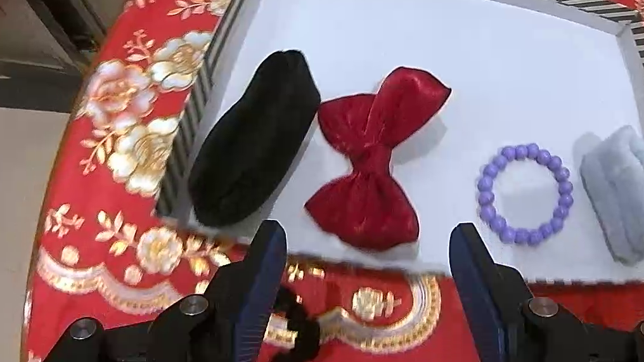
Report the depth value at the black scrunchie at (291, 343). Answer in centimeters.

19 cm

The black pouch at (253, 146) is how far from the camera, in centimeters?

19 cm

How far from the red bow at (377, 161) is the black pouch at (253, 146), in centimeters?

7 cm

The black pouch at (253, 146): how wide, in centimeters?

5 cm

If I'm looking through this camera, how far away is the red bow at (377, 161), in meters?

0.21 m

